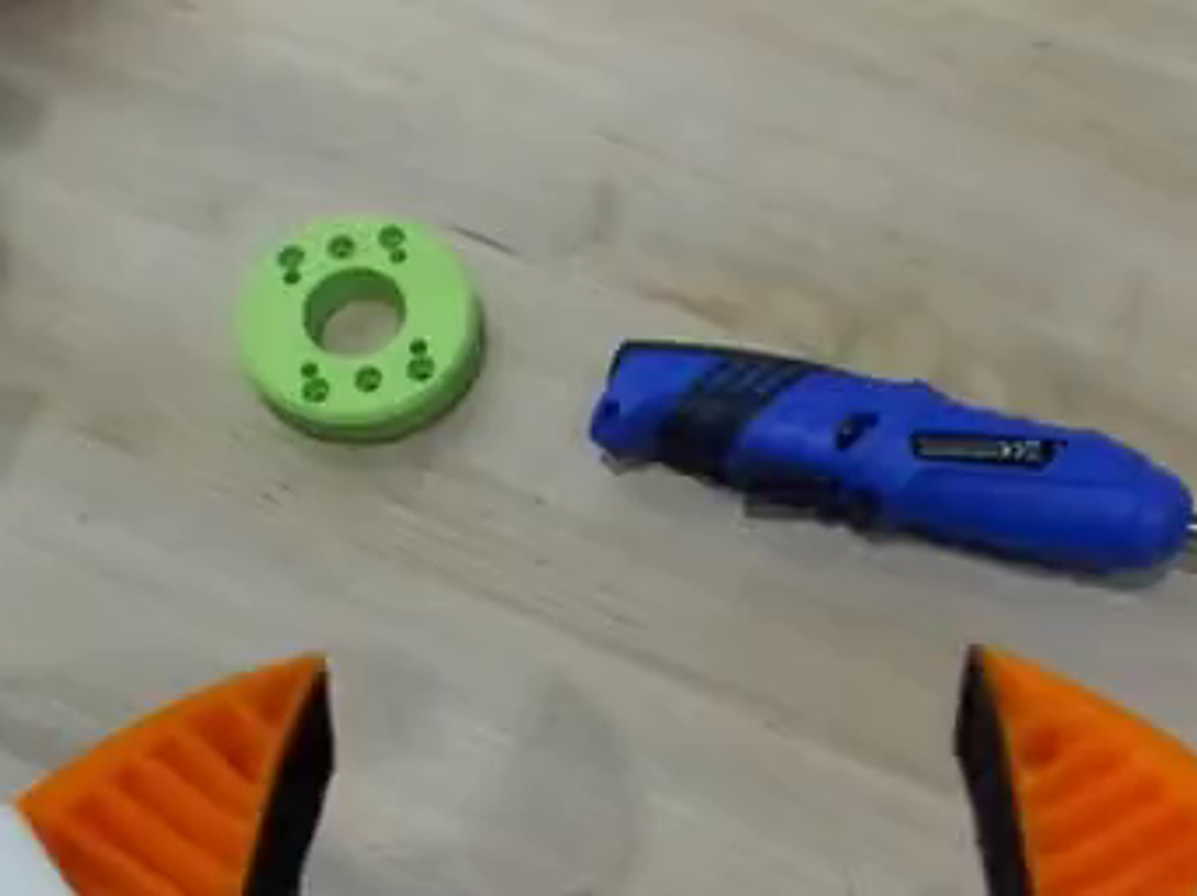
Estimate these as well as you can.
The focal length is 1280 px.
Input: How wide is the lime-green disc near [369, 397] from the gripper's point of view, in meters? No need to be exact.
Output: Approx. 0.09 meters
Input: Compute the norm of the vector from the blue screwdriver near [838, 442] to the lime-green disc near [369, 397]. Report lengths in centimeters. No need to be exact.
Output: Approx. 17 centimeters
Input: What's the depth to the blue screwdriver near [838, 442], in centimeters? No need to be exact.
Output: Approx. 43 centimeters
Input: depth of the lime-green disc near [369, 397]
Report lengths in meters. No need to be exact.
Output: Approx. 0.46 meters
